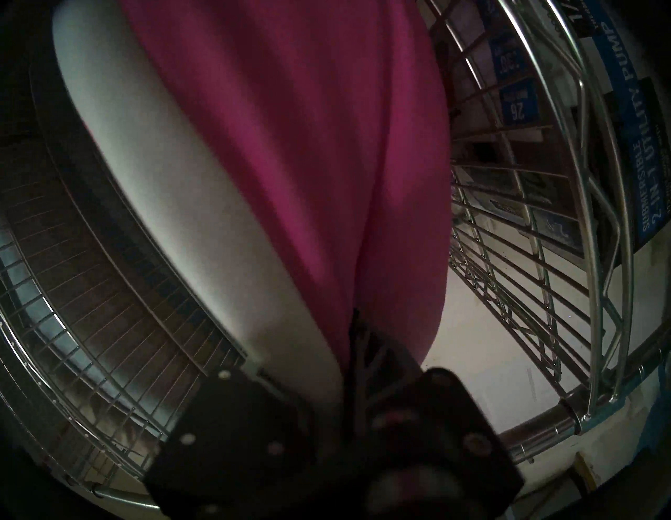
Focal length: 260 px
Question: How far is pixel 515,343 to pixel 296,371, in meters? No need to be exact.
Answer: 0.92 m

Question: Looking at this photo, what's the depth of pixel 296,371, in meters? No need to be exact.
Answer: 0.08 m

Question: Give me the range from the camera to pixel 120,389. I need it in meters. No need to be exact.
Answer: 0.21 m

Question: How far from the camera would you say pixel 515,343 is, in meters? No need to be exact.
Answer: 0.74 m

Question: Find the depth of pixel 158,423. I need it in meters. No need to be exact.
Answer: 0.23 m

